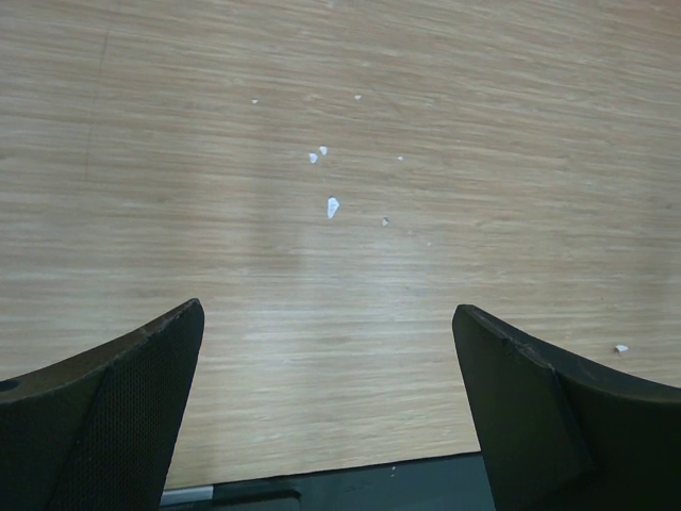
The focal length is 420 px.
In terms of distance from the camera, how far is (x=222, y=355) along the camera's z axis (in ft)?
1.050

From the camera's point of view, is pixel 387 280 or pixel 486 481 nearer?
pixel 387 280

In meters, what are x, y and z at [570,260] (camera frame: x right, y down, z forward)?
(0.224, 0.002, 0.405)

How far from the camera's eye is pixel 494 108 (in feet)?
1.205

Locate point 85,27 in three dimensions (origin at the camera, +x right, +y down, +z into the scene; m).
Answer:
(-0.171, -0.154, 0.276)

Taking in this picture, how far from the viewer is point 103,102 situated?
283 millimetres

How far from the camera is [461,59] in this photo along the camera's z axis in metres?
0.354

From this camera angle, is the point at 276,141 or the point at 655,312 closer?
the point at 276,141

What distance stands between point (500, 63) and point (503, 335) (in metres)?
0.336

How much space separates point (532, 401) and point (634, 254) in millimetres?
428

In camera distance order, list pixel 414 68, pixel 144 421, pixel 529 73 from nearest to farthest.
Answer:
pixel 144 421 → pixel 414 68 → pixel 529 73

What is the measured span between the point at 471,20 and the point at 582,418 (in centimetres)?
37.0

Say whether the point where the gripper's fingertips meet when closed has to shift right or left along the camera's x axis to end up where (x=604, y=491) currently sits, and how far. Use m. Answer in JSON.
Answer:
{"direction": "right", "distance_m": 0.048}

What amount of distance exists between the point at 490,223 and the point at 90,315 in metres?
0.330

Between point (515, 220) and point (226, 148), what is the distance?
26.1 centimetres

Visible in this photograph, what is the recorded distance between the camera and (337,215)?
33.6cm

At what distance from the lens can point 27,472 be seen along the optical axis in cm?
6.3

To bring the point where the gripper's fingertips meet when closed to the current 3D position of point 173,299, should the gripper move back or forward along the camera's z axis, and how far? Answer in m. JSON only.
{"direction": "forward", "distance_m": 0.158}

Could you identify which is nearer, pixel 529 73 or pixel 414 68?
pixel 414 68

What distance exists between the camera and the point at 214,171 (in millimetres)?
307

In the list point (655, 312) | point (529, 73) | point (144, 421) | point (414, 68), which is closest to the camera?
point (144, 421)

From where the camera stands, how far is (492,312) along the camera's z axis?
0.385 metres

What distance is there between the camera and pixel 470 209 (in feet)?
1.212

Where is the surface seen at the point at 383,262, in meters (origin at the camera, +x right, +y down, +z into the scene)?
(0.035, 0.004, 0.351)

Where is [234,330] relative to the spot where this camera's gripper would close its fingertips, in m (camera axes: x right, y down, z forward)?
(-0.079, 0.038, 0.172)

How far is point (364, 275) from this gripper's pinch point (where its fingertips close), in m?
0.199

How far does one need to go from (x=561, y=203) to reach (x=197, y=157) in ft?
1.079
